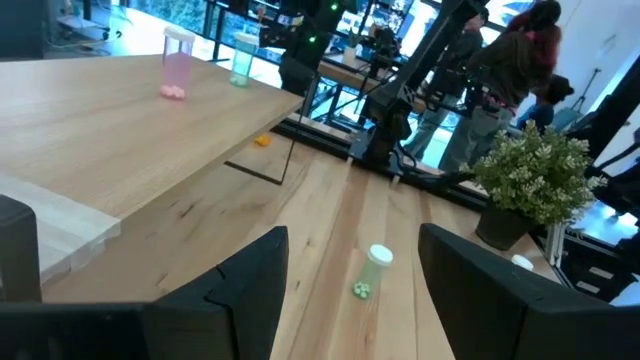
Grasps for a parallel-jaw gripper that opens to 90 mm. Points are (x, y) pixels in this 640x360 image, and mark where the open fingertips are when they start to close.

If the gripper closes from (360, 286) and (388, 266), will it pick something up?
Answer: Yes

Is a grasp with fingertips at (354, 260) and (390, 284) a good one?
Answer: Yes

